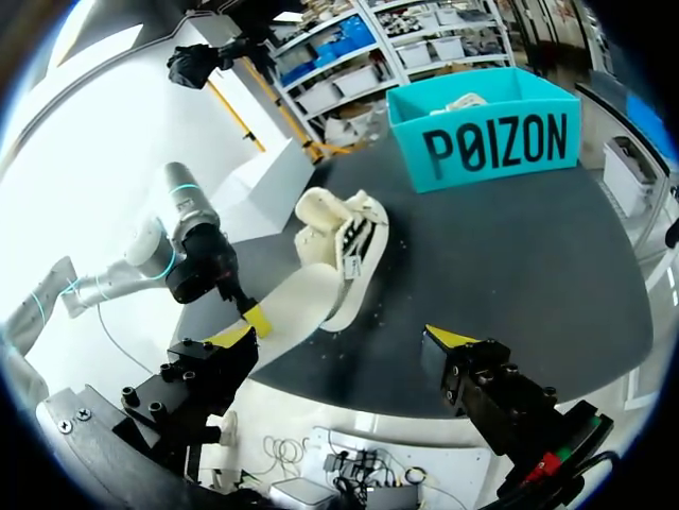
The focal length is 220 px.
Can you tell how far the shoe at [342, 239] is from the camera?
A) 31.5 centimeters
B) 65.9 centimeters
A) 31.5 centimeters
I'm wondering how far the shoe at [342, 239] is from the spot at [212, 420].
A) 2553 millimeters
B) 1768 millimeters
B) 1768 millimeters
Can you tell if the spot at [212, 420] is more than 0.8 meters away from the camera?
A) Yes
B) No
A) Yes
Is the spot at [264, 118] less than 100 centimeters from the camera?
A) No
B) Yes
A) No
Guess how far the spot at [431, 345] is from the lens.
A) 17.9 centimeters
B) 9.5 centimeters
B) 9.5 centimeters
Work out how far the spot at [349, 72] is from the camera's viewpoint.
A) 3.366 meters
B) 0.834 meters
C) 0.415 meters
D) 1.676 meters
D) 1.676 meters
